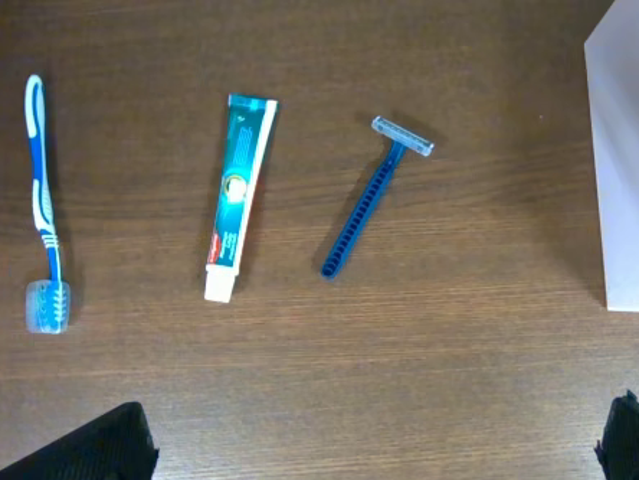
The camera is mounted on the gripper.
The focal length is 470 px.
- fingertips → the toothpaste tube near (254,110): 29 centimetres
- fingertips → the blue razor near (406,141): 25 centimetres
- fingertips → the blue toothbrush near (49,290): 32 centimetres
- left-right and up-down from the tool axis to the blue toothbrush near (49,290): left 23 centimetres, down 9 centimetres
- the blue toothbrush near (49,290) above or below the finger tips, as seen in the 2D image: above
